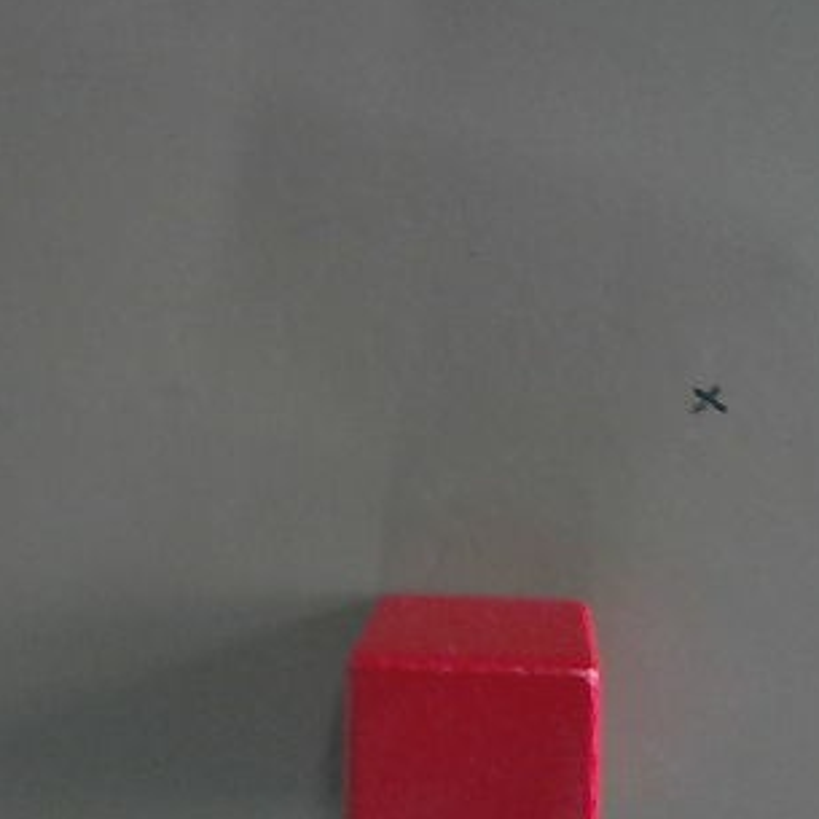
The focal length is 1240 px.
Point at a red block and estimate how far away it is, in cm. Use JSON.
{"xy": [473, 710], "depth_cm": 23.8}
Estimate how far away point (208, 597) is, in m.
0.291
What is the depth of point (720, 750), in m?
0.287
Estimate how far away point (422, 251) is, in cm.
28.8
